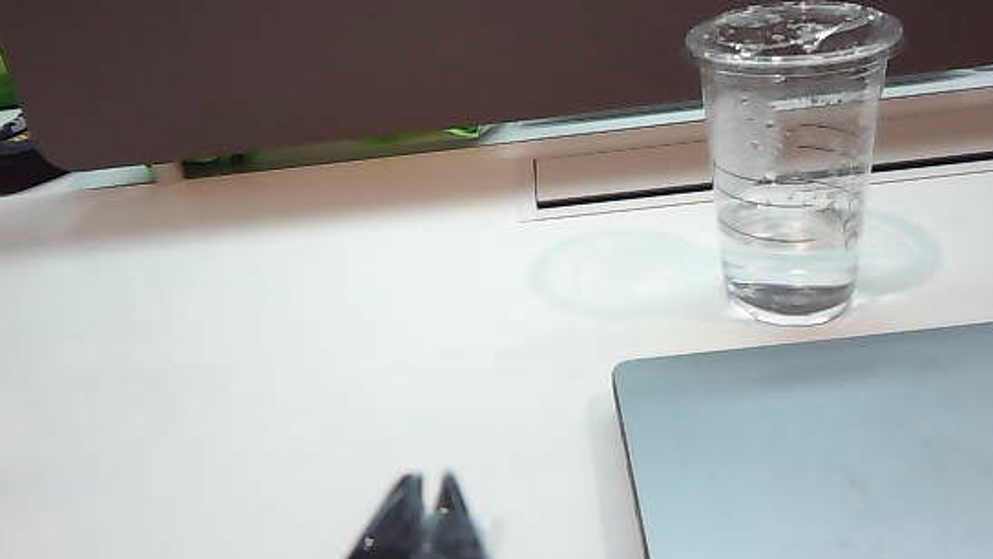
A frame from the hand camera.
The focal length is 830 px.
Query: Sorting the laptop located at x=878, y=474 and the cup by pixel row counted from the top, smallest first, which ends up first in the list: the laptop or the cup?
Result: the cup
Query: Without any mirroring error, which side of the gripper does the cup show up on in the camera image, left or right?
Result: right
Query: If this photo were flipped left to right, which half would the laptop appear in, right or left?
Result: left
